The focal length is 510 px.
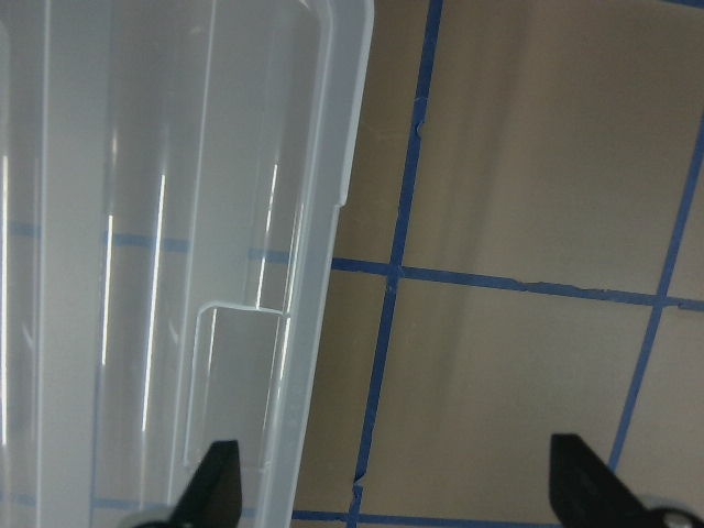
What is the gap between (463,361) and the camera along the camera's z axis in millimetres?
446

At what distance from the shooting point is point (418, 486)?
1.552ft

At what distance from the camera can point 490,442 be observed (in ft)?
1.535

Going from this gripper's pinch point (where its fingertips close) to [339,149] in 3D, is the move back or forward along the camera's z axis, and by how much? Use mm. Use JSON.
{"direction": "forward", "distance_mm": 50}

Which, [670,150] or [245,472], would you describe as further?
[245,472]

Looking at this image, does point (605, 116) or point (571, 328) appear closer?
point (605, 116)

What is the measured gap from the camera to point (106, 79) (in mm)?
367

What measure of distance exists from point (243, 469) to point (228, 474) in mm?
352

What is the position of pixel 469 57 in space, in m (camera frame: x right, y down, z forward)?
(0.086, -0.155, 0.385)

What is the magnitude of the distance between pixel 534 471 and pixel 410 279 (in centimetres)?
22.6

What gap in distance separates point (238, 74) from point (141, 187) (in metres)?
0.112

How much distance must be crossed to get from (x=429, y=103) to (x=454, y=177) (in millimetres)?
60

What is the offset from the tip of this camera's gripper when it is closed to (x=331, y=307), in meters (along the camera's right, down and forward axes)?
(-0.030, -0.022, 0.263)

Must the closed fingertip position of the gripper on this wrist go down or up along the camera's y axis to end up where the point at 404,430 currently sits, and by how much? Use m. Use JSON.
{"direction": "down", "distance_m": 0.091}

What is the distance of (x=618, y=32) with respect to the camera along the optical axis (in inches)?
15.35

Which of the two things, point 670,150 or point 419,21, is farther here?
point 670,150

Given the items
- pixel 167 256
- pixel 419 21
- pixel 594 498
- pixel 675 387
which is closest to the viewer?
pixel 594 498

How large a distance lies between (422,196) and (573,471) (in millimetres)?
299

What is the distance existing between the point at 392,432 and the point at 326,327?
0.117 metres

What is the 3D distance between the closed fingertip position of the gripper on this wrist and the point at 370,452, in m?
0.320

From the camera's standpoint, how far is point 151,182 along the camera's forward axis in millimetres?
387

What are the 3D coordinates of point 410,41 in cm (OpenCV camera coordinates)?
(4.2, -16.5, 37.9)

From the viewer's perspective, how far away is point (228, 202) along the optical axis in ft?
1.296

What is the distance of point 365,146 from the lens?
395 millimetres

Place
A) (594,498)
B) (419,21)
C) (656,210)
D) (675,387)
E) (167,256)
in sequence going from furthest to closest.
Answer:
(675,387), (656,210), (167,256), (419,21), (594,498)

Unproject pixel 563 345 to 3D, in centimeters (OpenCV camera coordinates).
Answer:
(18.4, 7.2, 45.1)

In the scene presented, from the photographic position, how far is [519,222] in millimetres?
420
